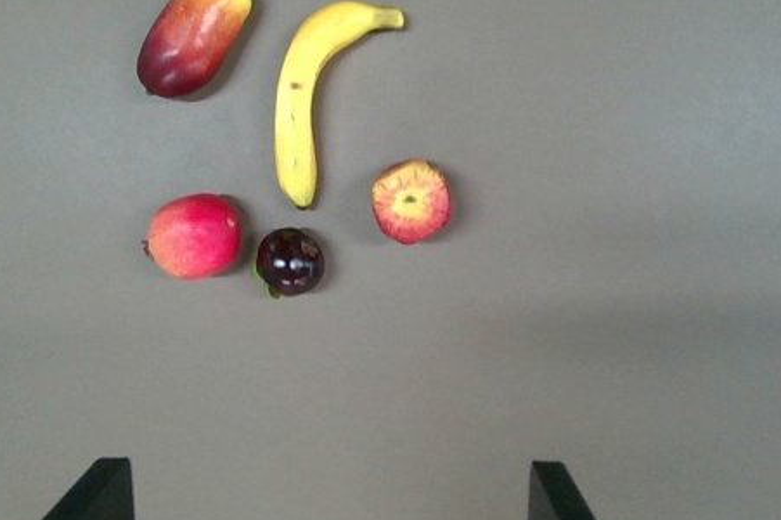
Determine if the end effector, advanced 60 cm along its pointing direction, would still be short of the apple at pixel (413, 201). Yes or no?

No

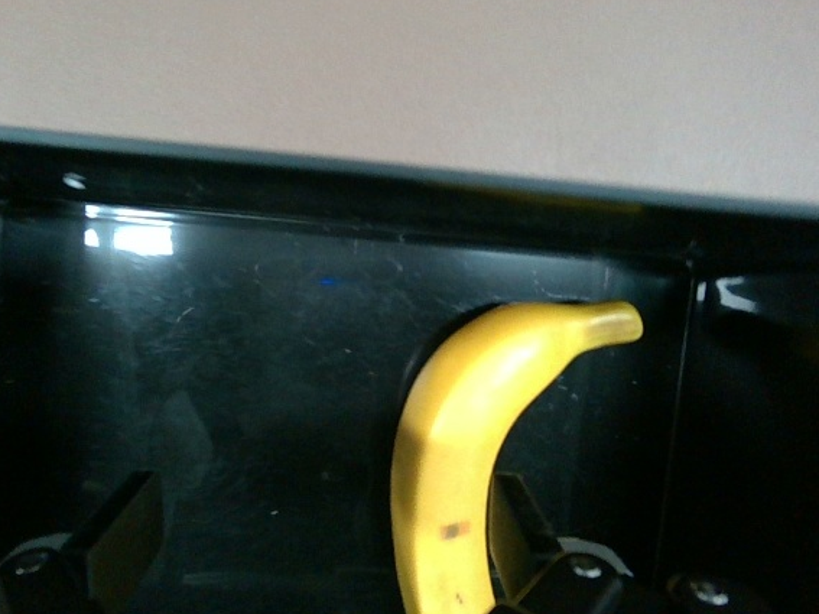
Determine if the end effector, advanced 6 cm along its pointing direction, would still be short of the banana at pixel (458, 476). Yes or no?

No

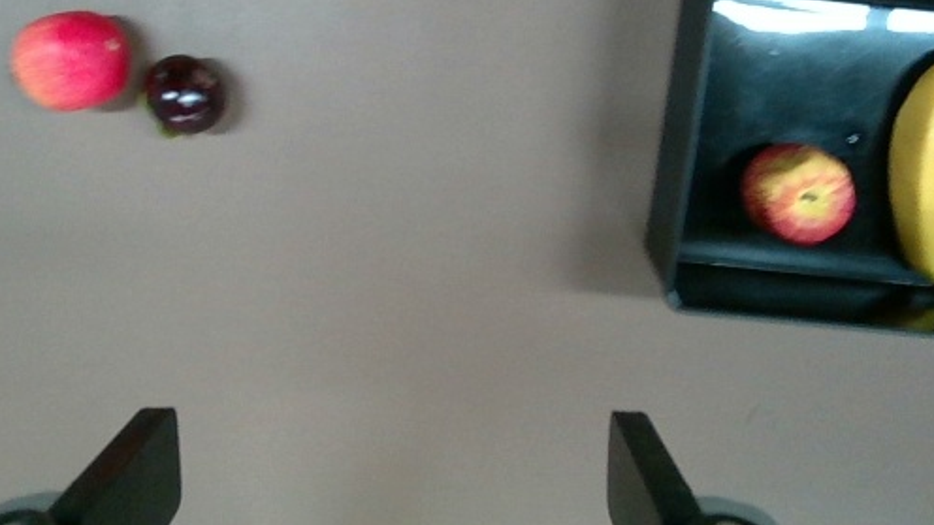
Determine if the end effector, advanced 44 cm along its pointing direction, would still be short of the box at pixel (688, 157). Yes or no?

No

